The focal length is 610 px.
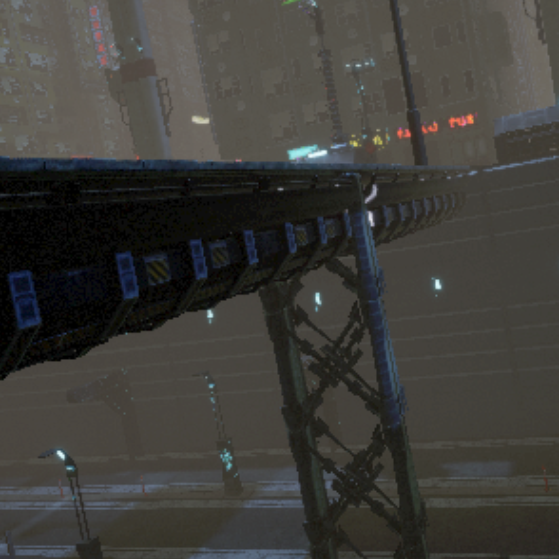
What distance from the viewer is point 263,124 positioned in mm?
41731

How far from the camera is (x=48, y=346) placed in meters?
6.95

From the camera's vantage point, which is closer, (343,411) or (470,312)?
(470,312)

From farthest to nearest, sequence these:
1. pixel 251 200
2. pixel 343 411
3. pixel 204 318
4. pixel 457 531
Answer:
1. pixel 204 318
2. pixel 343 411
3. pixel 457 531
4. pixel 251 200

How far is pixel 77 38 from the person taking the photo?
71.7 m

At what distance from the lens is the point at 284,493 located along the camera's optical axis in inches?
1050

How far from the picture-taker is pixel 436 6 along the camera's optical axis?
34989mm

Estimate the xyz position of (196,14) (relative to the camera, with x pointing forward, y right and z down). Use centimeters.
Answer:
(4125, -525, -1787)

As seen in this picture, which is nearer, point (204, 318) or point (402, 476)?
point (402, 476)

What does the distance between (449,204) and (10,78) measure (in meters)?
58.0

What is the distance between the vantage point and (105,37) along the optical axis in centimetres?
7735

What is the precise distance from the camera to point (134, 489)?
3148cm

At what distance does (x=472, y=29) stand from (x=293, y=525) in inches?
1123

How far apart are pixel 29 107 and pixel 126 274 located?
67.2 meters

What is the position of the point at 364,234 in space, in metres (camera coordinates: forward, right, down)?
(14.11, 2.05, -1.08)

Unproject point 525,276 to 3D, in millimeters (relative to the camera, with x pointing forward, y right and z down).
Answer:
(24763, 10634, -132)

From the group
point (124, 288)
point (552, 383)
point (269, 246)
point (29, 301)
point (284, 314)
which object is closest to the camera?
point (29, 301)

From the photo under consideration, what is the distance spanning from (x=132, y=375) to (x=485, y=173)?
22.1 metres

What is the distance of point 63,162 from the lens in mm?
5889

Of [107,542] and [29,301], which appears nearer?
[29,301]

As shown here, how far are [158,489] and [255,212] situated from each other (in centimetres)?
2402

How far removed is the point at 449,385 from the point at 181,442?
15.6 m

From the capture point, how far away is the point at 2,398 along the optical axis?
40.8 meters
